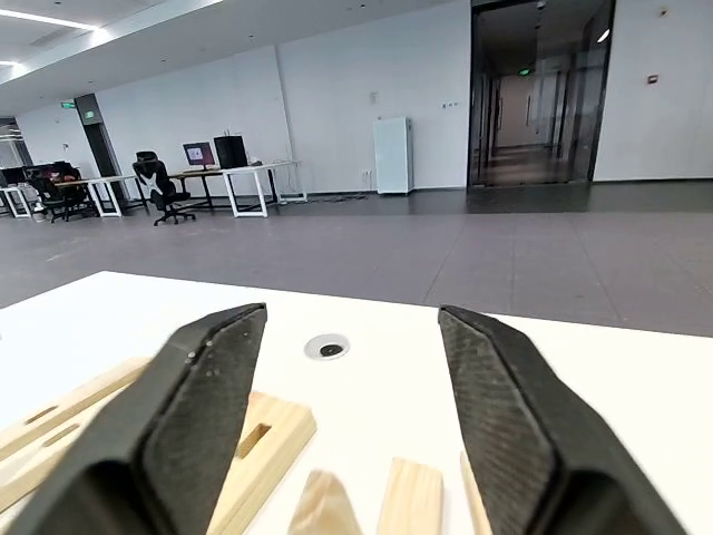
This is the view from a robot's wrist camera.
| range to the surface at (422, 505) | 22.6 cm |
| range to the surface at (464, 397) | 8.3 cm |
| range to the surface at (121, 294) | 64.1 cm |
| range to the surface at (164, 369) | 6.3 cm |
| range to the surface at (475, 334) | 7.6 cm |
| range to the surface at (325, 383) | 35.2 cm |
